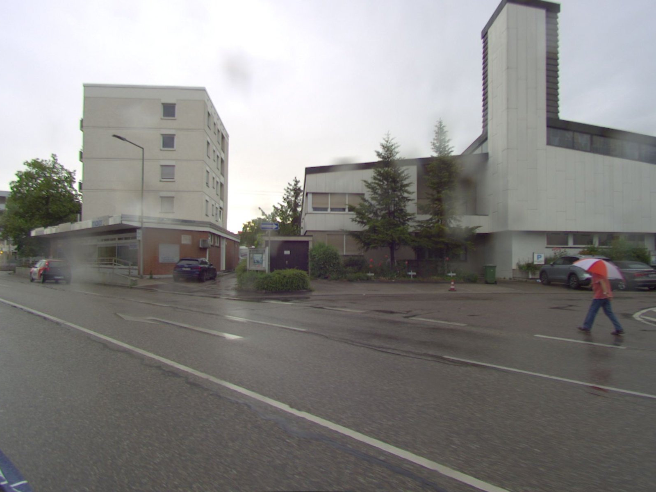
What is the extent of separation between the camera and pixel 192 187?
36392 millimetres

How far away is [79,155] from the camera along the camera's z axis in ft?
118

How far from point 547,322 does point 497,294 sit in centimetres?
739

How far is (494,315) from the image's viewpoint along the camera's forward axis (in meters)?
11.1

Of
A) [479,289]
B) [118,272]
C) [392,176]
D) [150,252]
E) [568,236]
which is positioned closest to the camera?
[479,289]

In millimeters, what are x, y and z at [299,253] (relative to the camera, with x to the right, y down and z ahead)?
(-1781, 435, 25928)

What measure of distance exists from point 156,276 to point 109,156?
51.2 ft

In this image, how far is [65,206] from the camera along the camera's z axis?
158ft

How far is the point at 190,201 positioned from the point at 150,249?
10847 mm

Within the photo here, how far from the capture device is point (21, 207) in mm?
46554

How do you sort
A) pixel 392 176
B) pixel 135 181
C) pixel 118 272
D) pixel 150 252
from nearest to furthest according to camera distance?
pixel 392 176
pixel 150 252
pixel 118 272
pixel 135 181

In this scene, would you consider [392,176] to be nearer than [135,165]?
Yes

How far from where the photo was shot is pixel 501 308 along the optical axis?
12722mm

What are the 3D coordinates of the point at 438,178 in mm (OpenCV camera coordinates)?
(6735, -3996, 25218)

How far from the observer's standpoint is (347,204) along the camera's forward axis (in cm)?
2769

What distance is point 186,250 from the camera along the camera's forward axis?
28401 millimetres

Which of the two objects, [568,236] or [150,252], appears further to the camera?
[568,236]

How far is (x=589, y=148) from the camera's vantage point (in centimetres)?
2690

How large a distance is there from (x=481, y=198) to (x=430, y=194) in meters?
6.75

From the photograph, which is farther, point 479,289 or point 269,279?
point 479,289

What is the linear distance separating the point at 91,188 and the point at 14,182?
64.8 feet

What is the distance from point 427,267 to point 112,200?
27979mm

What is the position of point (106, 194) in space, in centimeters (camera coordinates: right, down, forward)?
(-1977, -445, 3566)
